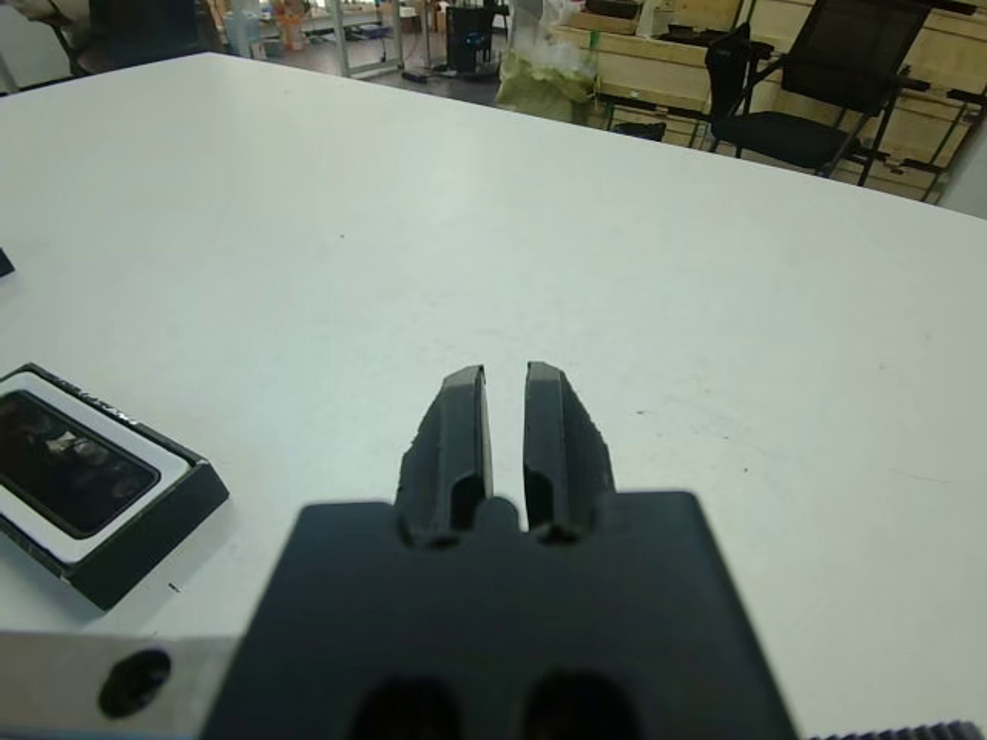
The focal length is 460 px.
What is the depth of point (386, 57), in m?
4.279
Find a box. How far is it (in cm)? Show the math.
Pixel: (101, 494)
Edges: (28, 552), (128, 418)
Apparent size = √((128 − 28)² + (552 − 418)²) = 167 px
True size ≈ 5.1 cm
Distance from the camera = focal length × true size ÷ apparent size = 460 × 5.1 ÷ 167 = 14.0 cm
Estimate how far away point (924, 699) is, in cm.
13.2
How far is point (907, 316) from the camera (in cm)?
29.1
